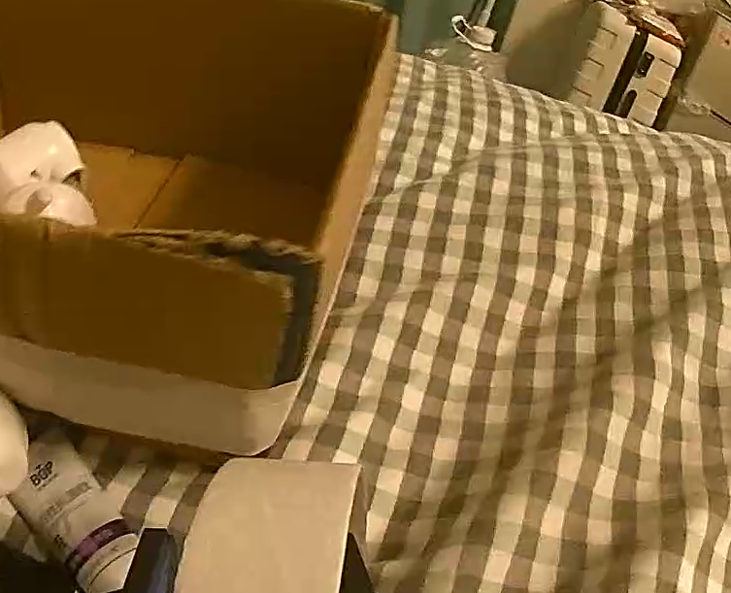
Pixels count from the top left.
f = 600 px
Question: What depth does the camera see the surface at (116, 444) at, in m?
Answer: Roughly 0.208 m.

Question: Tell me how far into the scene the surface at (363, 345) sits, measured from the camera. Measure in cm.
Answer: 26.1 cm, roughly.

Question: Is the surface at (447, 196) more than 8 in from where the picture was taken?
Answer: yep

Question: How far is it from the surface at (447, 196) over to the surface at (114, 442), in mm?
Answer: Looks like 210 mm.

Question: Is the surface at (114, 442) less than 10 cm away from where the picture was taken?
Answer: nope

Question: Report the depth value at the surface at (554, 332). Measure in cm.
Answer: The surface at (554, 332) sits about 27.1 cm away.

